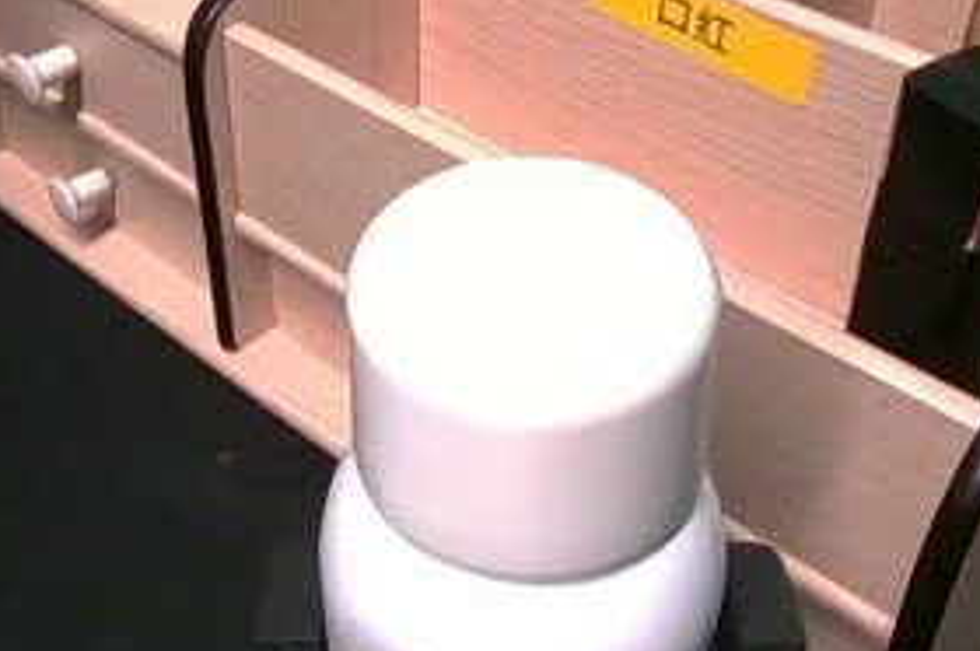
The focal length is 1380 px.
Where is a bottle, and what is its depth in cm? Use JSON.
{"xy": [519, 519], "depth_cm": 11.8}
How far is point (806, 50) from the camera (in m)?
0.247
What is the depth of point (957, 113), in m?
0.192
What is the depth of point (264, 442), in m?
0.302
